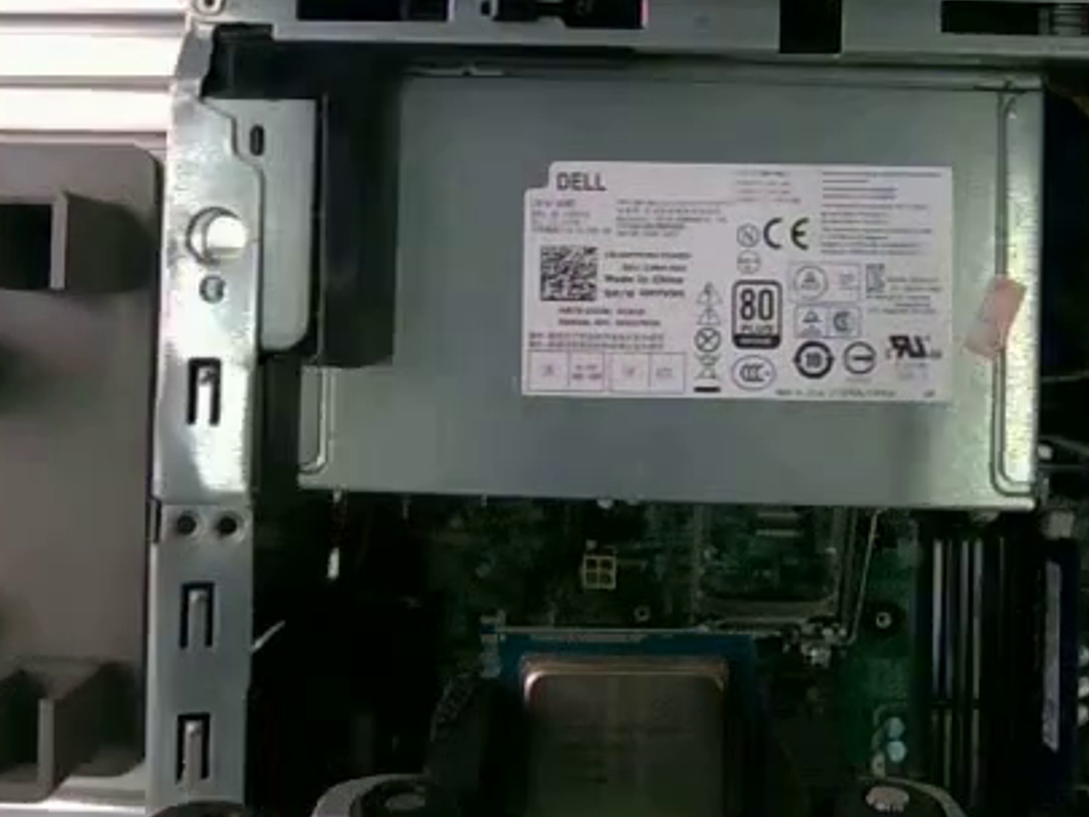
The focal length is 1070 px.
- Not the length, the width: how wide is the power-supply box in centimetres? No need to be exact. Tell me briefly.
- To fit around the power-supply box, the fingers should spread 8 centimeters.
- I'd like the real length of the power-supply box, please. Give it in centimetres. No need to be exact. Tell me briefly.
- Tip to tip, the power-supply box measures about 12 centimeters.
